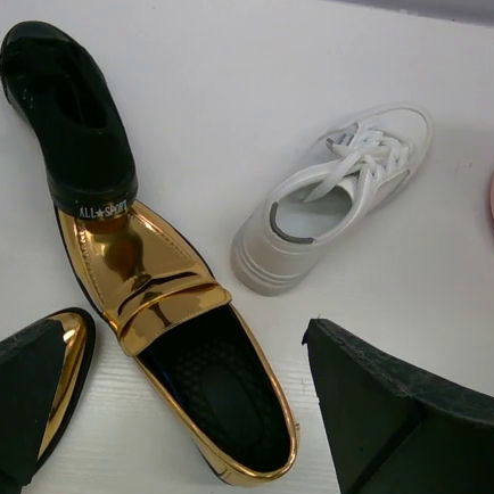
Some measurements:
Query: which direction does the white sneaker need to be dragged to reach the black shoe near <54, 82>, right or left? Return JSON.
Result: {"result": "left"}
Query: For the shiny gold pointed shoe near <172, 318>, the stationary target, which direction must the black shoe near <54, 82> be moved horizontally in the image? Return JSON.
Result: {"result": "right"}
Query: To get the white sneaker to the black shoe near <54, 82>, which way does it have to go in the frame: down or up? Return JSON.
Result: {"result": "up"}
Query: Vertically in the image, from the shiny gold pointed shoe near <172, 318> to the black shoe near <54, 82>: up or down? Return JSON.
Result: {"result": "up"}
